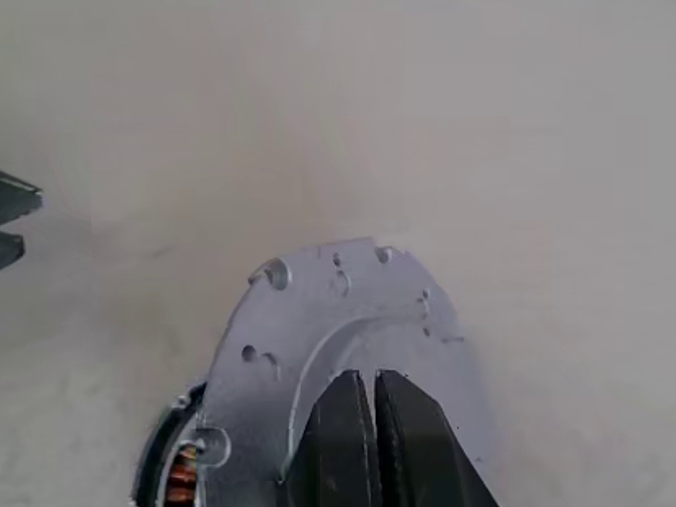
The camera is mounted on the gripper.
Is it more than 3 in from the camera to the lid at (340, 315)? Reply YES or NO.

YES

Is the point at (458, 462) more distant from the camera than 2 in? Reply YES or NO.

YES

how far away is the point at (49, 408) from the camera in this shot

7.7 in

distance from camera to the point at (335, 331)?

4.7 in

Compute the depth difference, the point at (404, 271) minus the point at (284, 380).

1.2 in

